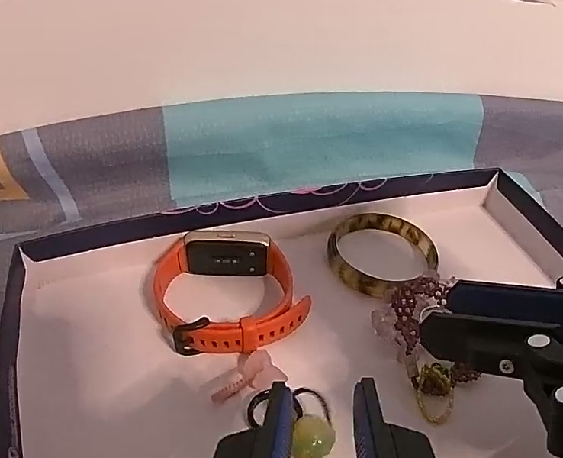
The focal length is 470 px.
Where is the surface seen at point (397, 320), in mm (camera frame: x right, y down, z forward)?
(53, 42, 210)

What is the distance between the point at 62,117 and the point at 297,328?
206 millimetres

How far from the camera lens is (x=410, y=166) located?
360mm

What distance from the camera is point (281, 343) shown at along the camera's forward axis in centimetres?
20.7

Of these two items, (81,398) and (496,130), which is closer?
(81,398)

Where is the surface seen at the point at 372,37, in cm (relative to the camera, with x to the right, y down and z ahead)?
(6.3, -14.0, 31.4)

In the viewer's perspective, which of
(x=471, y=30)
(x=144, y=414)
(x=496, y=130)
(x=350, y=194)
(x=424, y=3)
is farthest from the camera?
(x=496, y=130)

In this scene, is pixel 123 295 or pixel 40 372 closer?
pixel 40 372

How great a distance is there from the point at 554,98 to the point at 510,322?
364 millimetres

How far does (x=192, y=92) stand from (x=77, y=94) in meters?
0.077

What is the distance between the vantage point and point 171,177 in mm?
307

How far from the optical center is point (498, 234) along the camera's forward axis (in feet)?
0.928

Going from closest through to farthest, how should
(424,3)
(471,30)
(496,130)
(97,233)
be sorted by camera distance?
(97,233), (424,3), (471,30), (496,130)

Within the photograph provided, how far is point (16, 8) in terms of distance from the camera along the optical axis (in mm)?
227

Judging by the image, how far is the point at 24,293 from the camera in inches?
7.98

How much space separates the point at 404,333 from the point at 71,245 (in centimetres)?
16.7

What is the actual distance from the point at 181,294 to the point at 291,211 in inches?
2.94

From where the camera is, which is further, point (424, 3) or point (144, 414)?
point (424, 3)

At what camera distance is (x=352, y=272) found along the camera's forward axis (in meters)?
0.235

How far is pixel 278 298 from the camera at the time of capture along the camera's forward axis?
0.227 meters

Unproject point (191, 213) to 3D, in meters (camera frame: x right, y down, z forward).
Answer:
(-0.046, -0.008, 0.235)

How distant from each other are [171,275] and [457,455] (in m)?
0.157

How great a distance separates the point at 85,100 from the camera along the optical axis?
27.9cm
